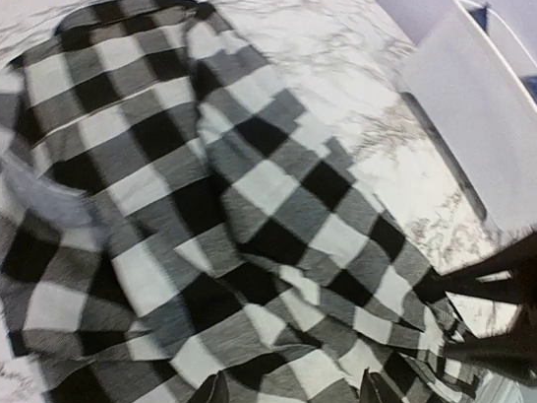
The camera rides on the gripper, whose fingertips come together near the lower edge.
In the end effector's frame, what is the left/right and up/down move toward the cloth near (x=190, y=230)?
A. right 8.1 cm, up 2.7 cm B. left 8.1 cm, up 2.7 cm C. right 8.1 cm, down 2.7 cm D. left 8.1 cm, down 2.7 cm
D. left 8.1 cm, down 2.7 cm
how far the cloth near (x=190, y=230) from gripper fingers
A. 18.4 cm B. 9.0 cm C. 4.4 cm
A. 18.4 cm
